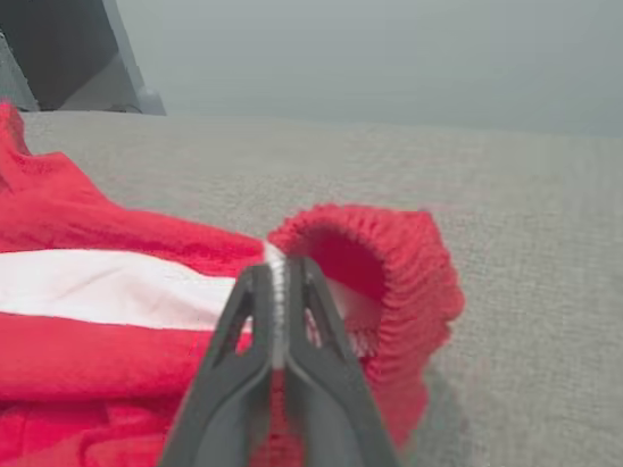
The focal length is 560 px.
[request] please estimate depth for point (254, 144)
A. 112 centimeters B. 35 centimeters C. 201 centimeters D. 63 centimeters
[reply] B.
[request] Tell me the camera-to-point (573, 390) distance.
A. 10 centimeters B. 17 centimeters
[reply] B.
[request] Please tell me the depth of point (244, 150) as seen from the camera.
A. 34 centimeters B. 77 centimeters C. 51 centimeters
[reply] A.
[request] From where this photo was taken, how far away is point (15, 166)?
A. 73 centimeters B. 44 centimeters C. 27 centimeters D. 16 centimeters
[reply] C.
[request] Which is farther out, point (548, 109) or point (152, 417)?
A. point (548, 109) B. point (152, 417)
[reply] A.
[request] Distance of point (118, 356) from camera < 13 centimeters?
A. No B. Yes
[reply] A.
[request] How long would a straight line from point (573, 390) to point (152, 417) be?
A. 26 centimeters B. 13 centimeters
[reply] B.
